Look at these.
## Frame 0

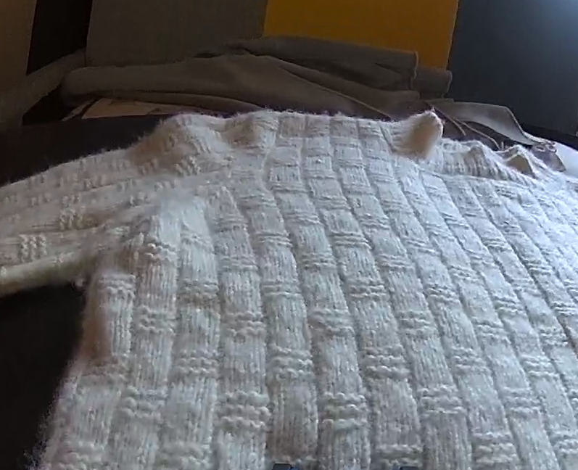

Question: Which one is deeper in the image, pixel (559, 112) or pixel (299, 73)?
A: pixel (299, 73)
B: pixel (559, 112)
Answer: B: pixel (559, 112)

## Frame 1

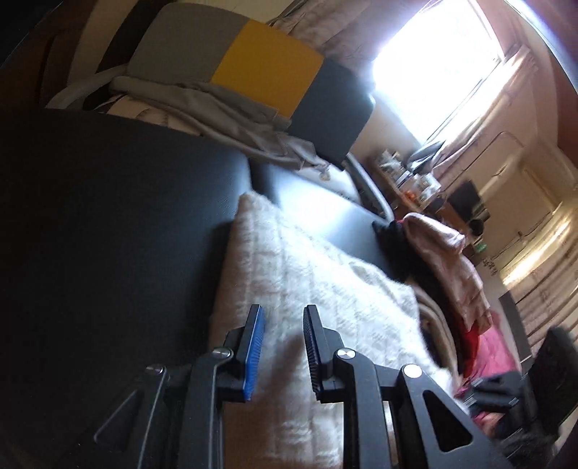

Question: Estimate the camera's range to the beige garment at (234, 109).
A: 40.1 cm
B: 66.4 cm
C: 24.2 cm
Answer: B: 66.4 cm

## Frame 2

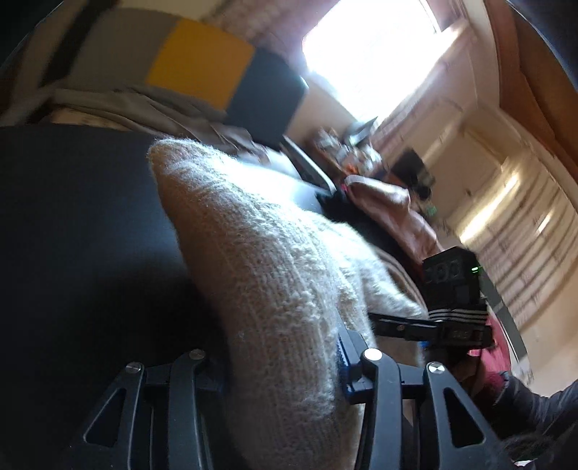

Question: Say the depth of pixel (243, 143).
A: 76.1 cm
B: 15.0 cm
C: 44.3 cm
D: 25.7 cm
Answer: A: 76.1 cm

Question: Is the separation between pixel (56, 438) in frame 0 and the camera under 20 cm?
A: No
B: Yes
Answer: B: Yes

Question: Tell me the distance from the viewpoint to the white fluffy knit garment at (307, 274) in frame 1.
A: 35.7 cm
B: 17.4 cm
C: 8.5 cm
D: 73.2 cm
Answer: B: 17.4 cm

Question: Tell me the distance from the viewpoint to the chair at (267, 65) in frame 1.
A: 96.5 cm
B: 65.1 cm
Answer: B: 65.1 cm

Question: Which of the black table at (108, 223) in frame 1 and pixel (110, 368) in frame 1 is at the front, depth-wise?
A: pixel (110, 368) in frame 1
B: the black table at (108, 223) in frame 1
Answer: A: pixel (110, 368) in frame 1

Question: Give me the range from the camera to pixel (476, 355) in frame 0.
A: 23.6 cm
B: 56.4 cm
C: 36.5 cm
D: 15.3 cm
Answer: D: 15.3 cm

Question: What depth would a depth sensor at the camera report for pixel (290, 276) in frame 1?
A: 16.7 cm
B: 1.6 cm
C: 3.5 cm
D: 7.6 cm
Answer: A: 16.7 cm

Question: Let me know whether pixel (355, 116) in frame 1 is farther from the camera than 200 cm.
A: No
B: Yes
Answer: A: No

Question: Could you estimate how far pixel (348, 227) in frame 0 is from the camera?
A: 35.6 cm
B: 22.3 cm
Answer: B: 22.3 cm

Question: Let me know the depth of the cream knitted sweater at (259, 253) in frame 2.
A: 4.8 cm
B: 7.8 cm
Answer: B: 7.8 cm

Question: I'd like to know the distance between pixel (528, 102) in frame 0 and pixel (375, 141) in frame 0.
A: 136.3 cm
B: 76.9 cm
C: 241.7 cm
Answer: B: 76.9 cm

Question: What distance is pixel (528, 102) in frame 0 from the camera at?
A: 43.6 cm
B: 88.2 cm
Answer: B: 88.2 cm

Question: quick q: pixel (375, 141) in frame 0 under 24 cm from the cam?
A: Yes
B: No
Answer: B: No

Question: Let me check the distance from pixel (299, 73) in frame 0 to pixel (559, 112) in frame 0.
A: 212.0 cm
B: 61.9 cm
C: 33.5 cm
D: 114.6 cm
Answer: B: 61.9 cm

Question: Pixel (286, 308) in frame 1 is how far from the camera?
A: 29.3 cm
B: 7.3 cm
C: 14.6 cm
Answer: C: 14.6 cm

